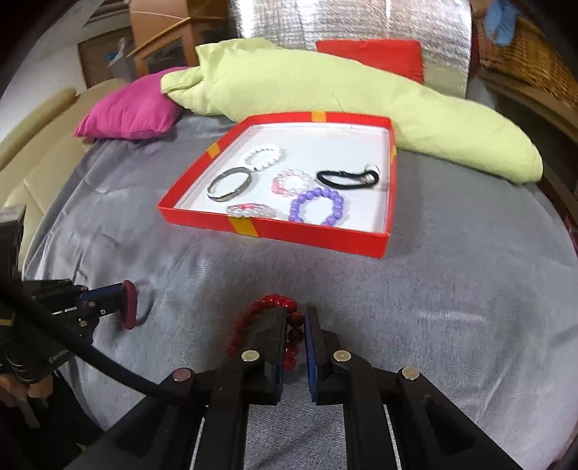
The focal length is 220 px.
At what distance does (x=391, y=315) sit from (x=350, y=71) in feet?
1.267

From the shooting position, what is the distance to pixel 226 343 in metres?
0.151

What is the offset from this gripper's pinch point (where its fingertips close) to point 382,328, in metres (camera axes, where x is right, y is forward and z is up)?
(0.063, 0.016, -0.016)

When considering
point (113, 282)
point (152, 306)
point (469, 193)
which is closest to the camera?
point (152, 306)

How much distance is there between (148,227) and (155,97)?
0.444 meters

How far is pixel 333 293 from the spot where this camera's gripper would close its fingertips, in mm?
49

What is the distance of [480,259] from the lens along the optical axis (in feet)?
0.554

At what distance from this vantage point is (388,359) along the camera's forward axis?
13.1 cm

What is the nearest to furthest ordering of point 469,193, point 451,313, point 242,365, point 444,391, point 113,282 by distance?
1. point 242,365
2. point 444,391
3. point 451,313
4. point 113,282
5. point 469,193

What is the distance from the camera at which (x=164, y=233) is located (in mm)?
238

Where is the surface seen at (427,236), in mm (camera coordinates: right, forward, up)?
(133, 191, 18)

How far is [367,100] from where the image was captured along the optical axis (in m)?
0.289

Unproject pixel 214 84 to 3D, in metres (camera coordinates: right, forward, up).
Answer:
(-0.159, 0.328, 0.343)

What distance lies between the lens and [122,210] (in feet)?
0.942

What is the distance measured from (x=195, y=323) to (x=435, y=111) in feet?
1.419

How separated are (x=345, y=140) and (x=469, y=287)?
10.39 inches

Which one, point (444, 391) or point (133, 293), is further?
point (133, 293)

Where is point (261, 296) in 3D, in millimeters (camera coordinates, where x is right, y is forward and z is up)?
(-25, 173, -32)

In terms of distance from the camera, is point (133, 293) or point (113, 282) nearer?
point (133, 293)

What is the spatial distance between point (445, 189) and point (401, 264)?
16.0cm

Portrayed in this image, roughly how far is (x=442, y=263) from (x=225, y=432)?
20.5 cm

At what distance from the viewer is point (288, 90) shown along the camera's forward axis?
315 mm

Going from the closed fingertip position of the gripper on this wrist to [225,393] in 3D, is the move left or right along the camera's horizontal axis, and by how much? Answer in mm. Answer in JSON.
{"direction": "left", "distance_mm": 23}

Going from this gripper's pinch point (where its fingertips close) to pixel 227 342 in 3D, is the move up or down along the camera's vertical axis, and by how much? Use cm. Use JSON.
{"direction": "down", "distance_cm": 2.8}

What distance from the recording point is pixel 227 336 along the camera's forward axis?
15.4cm

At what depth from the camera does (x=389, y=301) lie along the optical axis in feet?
0.516
